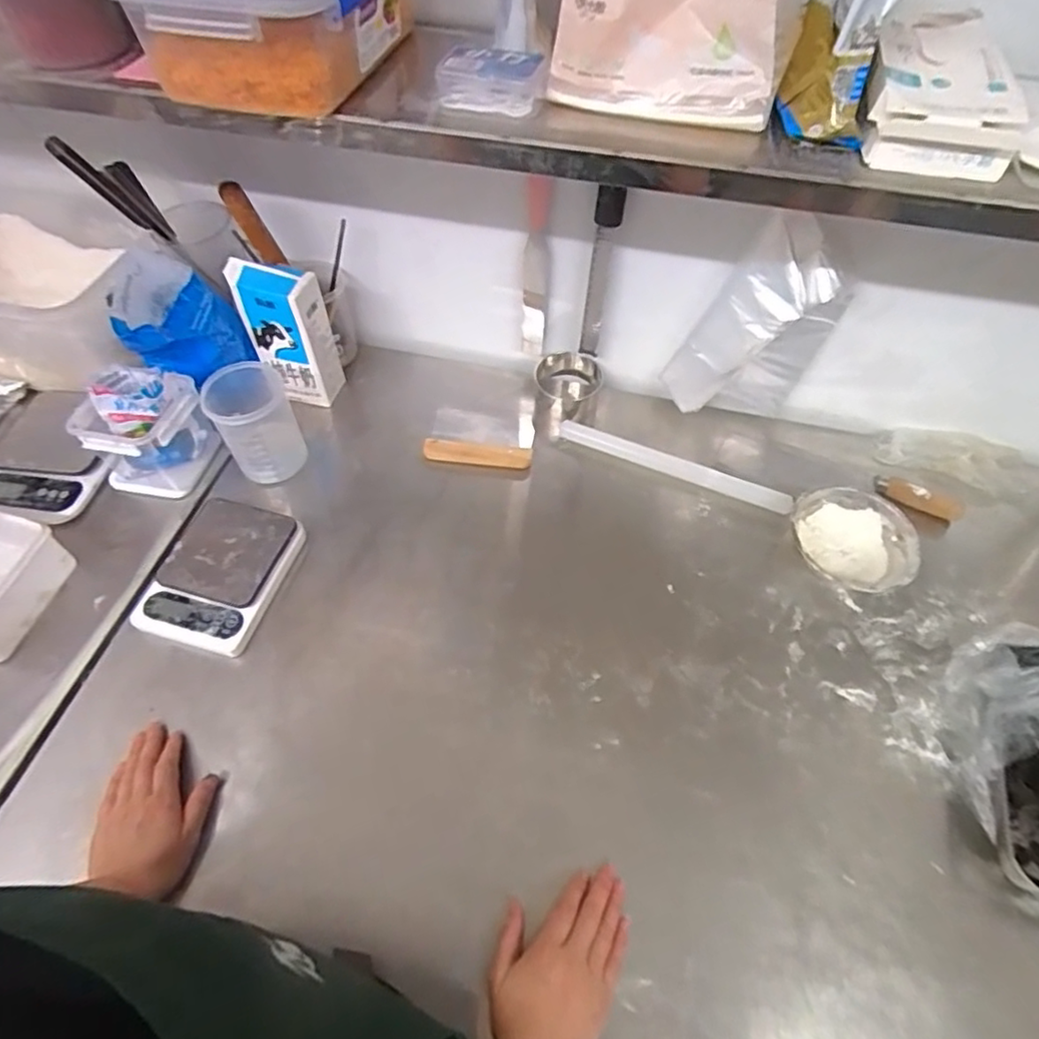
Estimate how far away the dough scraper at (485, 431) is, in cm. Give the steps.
Opposite edges: (424, 440), (533, 440)
True span: about 15.8 cm
Span in the image = 533 - 424 = 109 px
Focal length: about 620 px
Depth = focal length * true span / span in the image = 620 * 15.8 / 109 = 89.9 cm
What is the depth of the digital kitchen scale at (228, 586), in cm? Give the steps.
Opposite edges: (260, 508), (182, 644)
True span: about 18.7 cm
Span in the image = sqrt((260 - 182)^2 + (644 - 508)^2) = 157 px
Depth = focal length * true span / span in the image = 620 * 18.7 / 157 = 73.8 cm
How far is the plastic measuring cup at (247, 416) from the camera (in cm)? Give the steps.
Opposite edges: (224, 368), (293, 476)
True span: about 17.0 cm
Span in the image = sqrt((293 - 224)^2 + (476 - 368)^2) = 128 px
Depth = focal length * true span / span in the image = 620 * 17.0 / 128 = 82.3 cm
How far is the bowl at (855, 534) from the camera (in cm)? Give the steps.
Opposite edges: (795, 538), (919, 539)
True span: about 15.4 cm
Span in the image = sqrt((919 - 795)^2 + (539 - 538)^2) = 124 px
Depth = focal length * true span / span in the image = 620 * 15.4 / 124 = 77.0 cm
